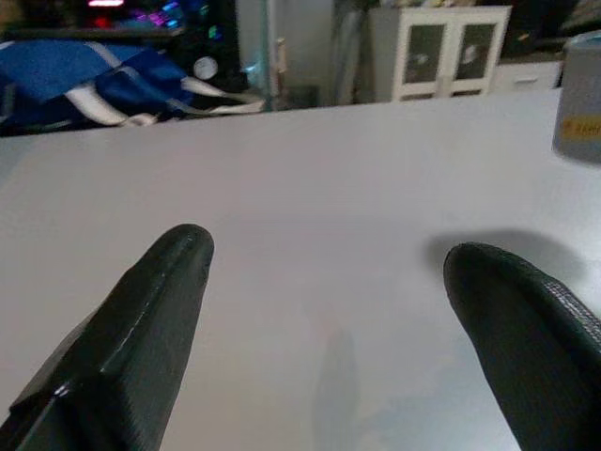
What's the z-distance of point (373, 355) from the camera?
7.9 inches
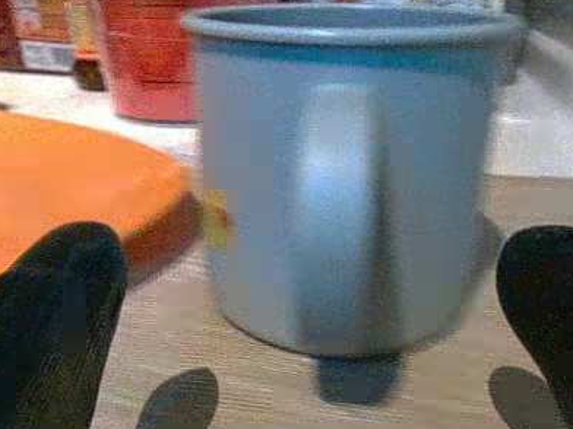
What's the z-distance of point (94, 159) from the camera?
9.7 inches
